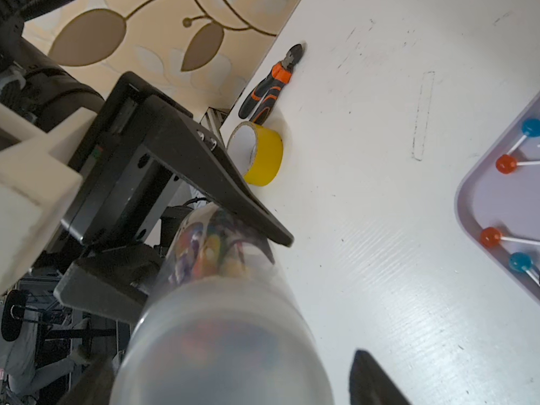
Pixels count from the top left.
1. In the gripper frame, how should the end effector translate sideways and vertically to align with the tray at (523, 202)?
Right: 0.232 m; down: 0.061 m.
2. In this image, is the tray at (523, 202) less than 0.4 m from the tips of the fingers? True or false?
True.
